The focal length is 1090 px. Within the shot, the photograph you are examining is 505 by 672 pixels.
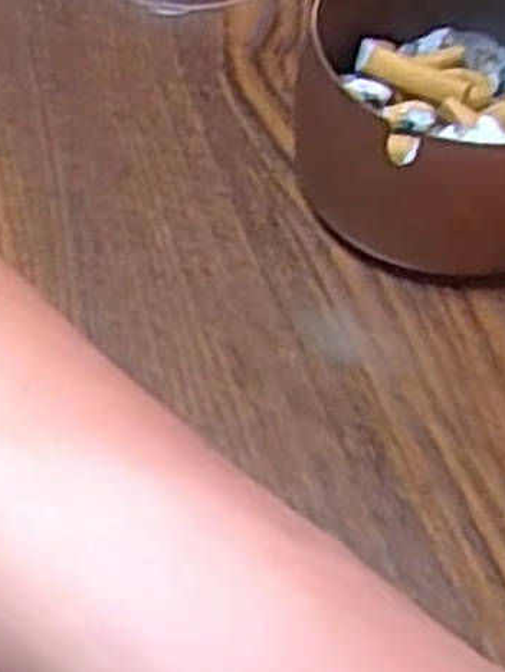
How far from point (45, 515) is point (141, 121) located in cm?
17.9

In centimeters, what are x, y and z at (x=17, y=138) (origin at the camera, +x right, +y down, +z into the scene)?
(-7.0, -5.9, 32.6)

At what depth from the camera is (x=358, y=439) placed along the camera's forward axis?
0.876ft

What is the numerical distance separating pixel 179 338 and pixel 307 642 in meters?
0.129

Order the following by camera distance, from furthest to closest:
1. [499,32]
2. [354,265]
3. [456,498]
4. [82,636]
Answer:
[499,32]
[354,265]
[456,498]
[82,636]

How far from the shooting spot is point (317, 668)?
0.538 feet

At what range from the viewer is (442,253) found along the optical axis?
29.5cm

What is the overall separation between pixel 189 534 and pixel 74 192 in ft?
0.532

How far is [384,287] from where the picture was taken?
0.295 meters

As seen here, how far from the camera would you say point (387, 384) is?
0.902ft

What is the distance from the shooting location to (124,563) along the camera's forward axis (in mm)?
171

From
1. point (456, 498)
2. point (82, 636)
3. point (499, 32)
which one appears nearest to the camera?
point (82, 636)

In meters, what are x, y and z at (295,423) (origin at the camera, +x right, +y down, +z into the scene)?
(0.011, 0.022, 0.270)

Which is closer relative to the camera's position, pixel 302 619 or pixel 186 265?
pixel 302 619

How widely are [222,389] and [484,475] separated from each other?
6.7cm

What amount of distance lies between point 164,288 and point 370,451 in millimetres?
71

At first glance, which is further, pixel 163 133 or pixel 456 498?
pixel 163 133

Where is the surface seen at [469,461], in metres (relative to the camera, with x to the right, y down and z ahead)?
(0.051, 0.030, 0.263)

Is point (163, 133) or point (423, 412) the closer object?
point (423, 412)

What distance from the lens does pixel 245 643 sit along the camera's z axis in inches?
6.48

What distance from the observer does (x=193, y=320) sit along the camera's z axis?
0.287 meters

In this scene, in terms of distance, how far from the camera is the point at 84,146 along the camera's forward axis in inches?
12.77

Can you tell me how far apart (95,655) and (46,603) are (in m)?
0.012
